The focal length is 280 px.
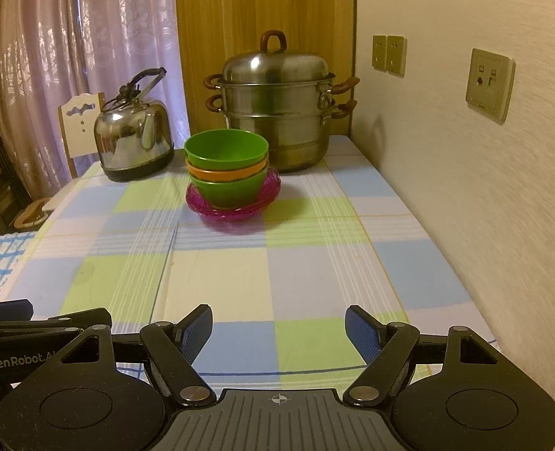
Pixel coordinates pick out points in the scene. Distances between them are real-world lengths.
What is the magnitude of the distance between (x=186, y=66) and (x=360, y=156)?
1.809 ft

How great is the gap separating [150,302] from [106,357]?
1.148 feet

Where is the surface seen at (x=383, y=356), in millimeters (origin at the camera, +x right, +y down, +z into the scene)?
(30, 36, 70)

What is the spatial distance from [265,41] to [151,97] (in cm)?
123.5

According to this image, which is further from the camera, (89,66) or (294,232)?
(89,66)

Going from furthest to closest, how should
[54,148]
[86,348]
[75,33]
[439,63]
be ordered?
[54,148], [75,33], [439,63], [86,348]

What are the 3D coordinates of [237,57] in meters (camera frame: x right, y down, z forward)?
(-0.090, -0.381, 0.569)

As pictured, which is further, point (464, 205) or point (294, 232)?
point (294, 232)

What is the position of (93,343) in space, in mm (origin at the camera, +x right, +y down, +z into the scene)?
(-58, 36, 72)

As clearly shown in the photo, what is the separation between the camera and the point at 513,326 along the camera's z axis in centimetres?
26.0

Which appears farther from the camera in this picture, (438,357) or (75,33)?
(75,33)

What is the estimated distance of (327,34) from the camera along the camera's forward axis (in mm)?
687

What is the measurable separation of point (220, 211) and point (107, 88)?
1.52m

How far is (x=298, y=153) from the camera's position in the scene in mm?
636

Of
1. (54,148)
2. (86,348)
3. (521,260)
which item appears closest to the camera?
(86,348)

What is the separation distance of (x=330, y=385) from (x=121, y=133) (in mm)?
693

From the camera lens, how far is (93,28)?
114.6cm

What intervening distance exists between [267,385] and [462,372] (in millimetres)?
265

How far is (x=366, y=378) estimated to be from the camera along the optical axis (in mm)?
61

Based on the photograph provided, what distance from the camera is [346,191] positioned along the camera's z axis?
23.39 inches

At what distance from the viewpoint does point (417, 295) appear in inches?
14.39

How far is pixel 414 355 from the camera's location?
79mm

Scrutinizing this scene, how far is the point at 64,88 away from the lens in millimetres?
1290
